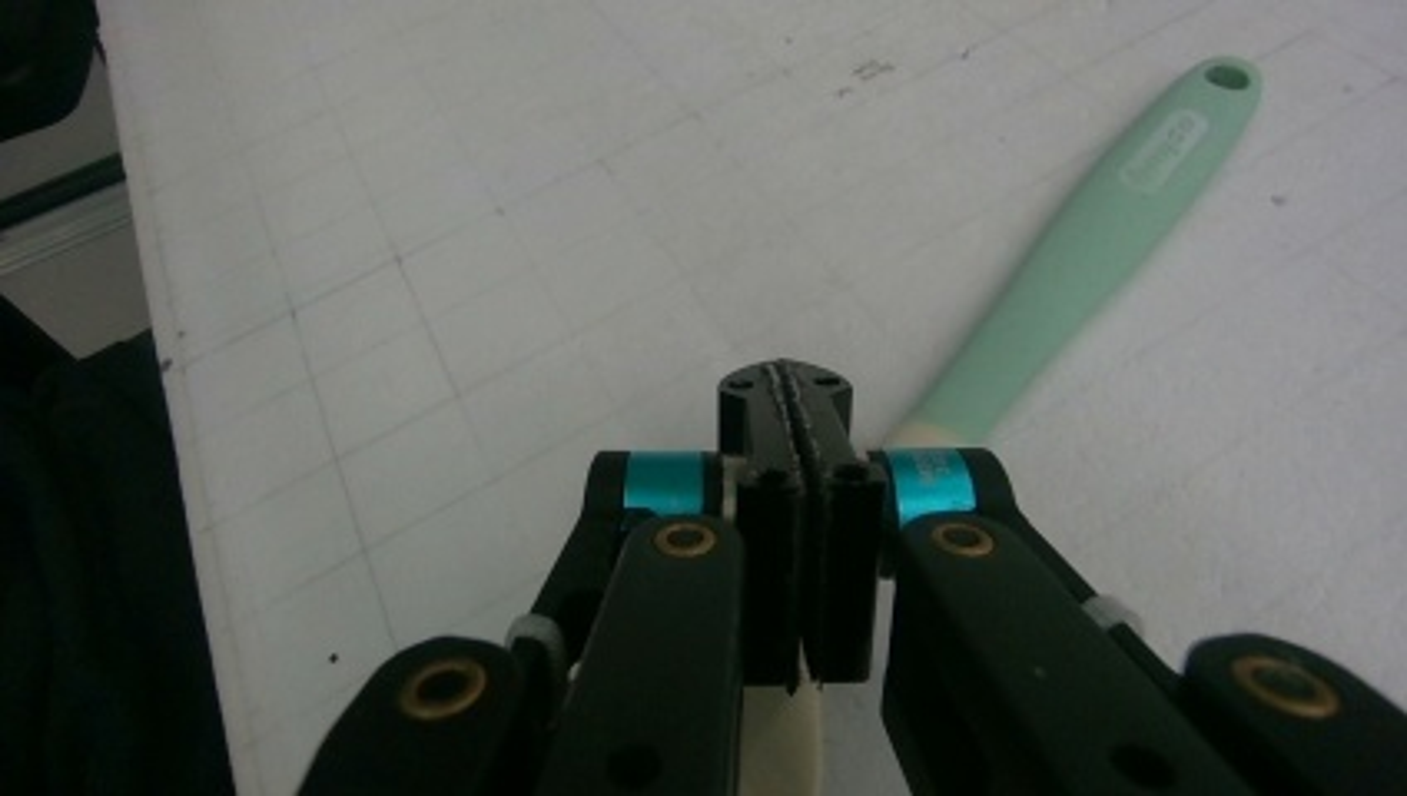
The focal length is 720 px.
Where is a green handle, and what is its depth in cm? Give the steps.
Location: (1139, 187)
Opposite edges: (1042, 231), (1114, 289)
Apparent size = √((1114 − 1042)² + (289 − 231)²) = 92 px
Physical size ≈ 1.7 cm
Depth = focal length × physical size ÷ apparent size = 720 × 1.7 ÷ 92 = 13.3 cm
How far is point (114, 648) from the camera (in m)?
0.17
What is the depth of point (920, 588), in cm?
6.6
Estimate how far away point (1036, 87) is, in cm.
15.4
